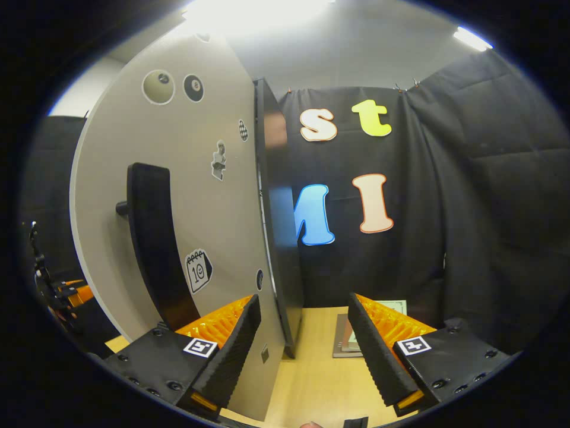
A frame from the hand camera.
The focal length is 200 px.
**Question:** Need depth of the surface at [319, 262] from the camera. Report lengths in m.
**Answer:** Roughly 0.788 m from the viewpoint.

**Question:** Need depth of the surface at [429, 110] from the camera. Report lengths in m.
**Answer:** Roughly 0.590 m from the viewpoint.

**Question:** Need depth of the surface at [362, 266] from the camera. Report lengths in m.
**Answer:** Roughly 0.749 m from the viewpoint.

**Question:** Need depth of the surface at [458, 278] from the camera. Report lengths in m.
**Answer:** Roughly 0.452 m from the viewpoint.

